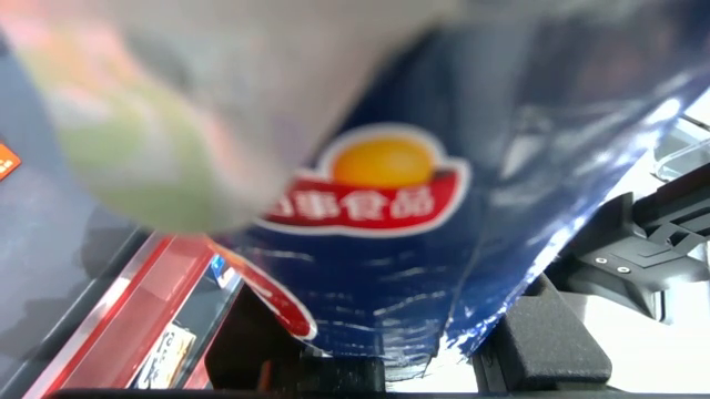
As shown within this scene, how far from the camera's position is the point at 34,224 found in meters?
0.16

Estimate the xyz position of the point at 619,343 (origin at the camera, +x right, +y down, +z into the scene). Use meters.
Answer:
(0.193, 0.101, 0.261)

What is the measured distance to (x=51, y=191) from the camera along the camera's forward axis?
169 mm

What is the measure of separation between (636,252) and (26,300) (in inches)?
13.46

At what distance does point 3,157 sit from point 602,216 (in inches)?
13.85

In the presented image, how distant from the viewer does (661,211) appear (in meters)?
0.22

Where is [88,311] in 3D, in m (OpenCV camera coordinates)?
(-0.115, 0.046, 0.155)

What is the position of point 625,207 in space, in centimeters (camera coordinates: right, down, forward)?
(18.1, 0.2, 24.0)

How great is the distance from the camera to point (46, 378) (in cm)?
14.0

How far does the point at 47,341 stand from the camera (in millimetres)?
146

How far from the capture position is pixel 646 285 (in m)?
0.27

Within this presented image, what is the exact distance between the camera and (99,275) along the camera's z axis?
162 mm

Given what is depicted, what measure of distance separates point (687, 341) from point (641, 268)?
72 millimetres

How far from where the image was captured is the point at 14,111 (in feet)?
0.59

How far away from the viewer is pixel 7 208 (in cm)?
16.1

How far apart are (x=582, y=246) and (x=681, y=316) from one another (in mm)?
99

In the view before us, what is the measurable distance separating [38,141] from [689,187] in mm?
356
